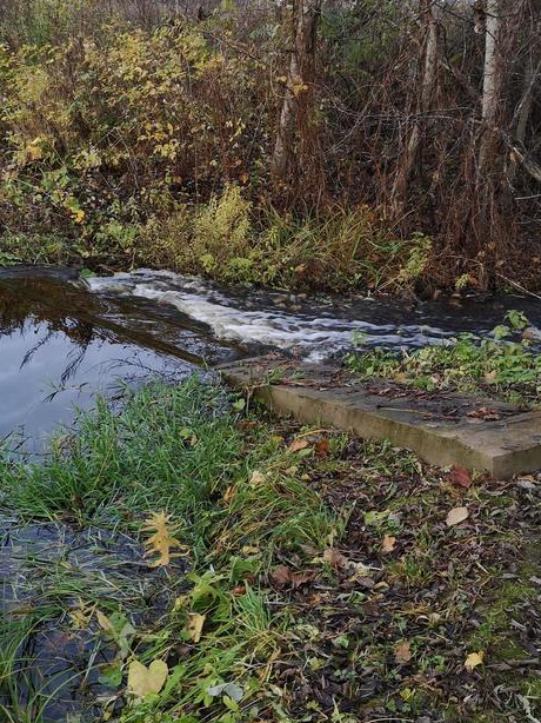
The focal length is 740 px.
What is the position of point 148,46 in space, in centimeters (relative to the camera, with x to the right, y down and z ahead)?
(-154, -396, 943)

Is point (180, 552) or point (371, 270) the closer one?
point (180, 552)

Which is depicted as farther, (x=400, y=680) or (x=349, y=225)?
(x=349, y=225)

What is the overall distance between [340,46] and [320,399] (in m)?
6.00

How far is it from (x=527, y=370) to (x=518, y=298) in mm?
3104

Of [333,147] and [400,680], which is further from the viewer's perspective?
[333,147]

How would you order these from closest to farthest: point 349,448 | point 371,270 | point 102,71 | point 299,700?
point 299,700, point 349,448, point 371,270, point 102,71

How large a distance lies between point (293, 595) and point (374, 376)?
252 cm

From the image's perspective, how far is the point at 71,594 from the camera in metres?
3.24

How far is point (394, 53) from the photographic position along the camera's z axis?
27.7ft

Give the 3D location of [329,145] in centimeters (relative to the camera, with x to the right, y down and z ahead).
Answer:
(67, -247, 872)

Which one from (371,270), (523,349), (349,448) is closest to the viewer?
(349,448)

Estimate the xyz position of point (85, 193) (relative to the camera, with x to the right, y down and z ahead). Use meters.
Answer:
(-2.34, -2.12, 9.32)

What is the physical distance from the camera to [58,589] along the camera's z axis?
10.5 feet

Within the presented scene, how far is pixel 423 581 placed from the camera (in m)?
3.08

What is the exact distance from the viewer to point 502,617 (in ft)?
9.30

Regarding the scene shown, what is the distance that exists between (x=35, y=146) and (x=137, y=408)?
19.0 ft

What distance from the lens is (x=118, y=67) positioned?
31.3 feet

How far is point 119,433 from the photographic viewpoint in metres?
4.52

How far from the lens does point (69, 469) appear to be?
13.4 feet

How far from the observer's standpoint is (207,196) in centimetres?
927

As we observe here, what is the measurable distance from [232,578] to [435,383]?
7.54 feet

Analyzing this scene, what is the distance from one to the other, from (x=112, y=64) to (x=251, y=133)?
2194mm
